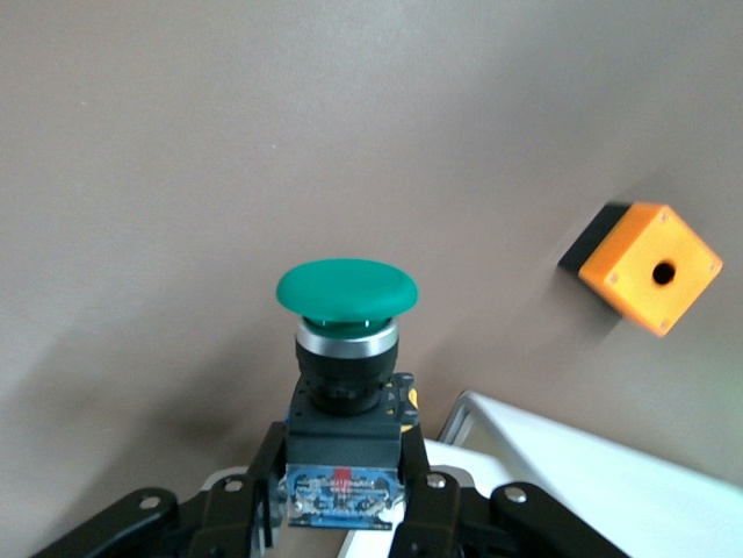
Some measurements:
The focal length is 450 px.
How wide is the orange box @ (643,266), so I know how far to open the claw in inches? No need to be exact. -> Around 4 inches, I'd say.
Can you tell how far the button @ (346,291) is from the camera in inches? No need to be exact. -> It's roughly 5 inches from the lens.
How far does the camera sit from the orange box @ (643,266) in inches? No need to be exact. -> Its depth is about 13 inches.
